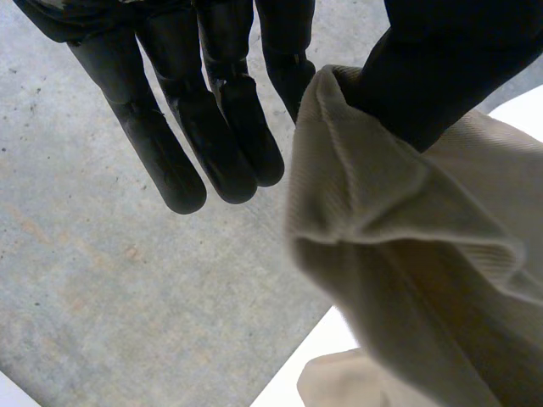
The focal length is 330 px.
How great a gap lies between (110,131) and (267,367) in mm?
620

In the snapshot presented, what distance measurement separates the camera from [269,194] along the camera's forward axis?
77.1 cm

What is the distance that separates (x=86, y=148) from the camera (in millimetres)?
709

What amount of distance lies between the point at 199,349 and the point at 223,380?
3.28 inches

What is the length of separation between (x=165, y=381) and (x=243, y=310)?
0.215 meters

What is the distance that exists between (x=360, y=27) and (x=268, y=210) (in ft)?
1.747

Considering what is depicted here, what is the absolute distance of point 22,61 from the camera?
0.702 m

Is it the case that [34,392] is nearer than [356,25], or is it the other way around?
[34,392]

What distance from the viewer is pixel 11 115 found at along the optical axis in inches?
27.08

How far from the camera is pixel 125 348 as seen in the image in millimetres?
683

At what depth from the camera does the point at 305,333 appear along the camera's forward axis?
75.0 cm

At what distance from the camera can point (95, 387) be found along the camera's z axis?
66.6 centimetres

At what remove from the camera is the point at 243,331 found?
2.384 feet

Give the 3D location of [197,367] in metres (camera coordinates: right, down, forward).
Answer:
(-0.159, 0.343, 0.703)

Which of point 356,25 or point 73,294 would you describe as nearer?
point 73,294

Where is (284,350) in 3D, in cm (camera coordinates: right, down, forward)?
(2.7, 32.1, 73.6)

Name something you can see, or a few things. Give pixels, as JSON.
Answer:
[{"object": "cloth", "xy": [406, 236]}]
